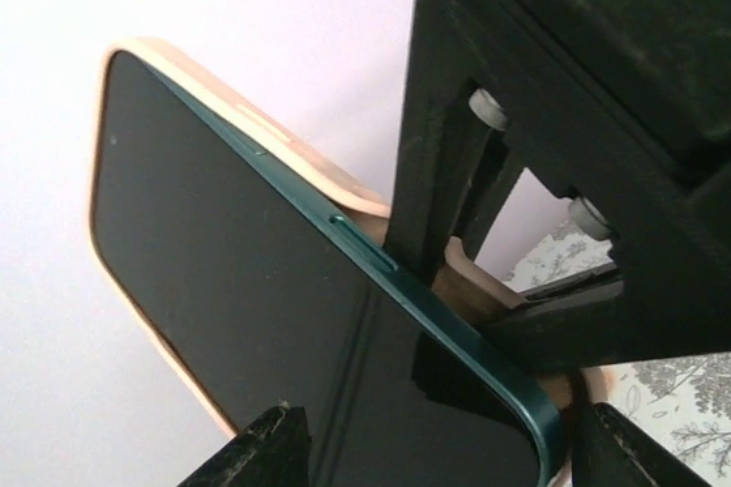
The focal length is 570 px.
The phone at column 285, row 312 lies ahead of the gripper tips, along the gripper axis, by 3.4 cm.
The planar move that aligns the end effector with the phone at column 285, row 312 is 3.4 cm to the left and 0.3 cm up.
